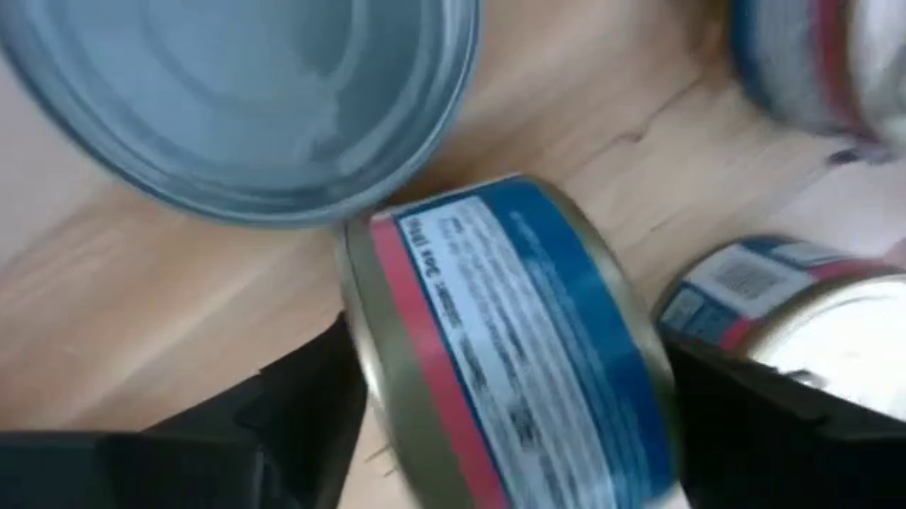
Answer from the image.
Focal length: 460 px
fingertips → the blue-and-red-labelled tin seen at column 503, row 332 ... 3.8 centimetres.
